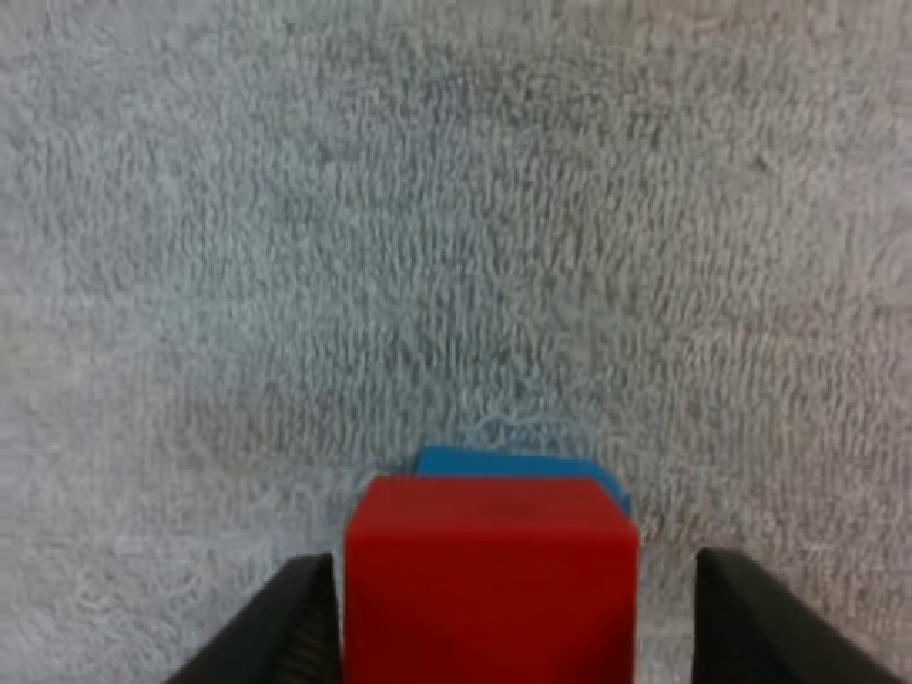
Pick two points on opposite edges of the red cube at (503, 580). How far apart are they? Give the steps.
Actual span ≈ 3.4 cm
Opposite edges: (346, 579), (636, 582)
Span in the image = sqrt((636 - 346)^2 + (582 - 579)^2) = 290 px
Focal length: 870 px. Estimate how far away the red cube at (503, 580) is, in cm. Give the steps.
Distance from the camera = focal length * actual span / span in the image = 870 * 3.4 / 290 = 10.2 cm
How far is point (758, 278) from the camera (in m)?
0.185
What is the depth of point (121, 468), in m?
0.188
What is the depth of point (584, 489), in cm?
12.1
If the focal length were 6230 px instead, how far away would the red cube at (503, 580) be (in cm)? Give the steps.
Distance from the camera = focal length * actual span / span in the image = 6230 * 3.4 / 290 = 73.0 cm
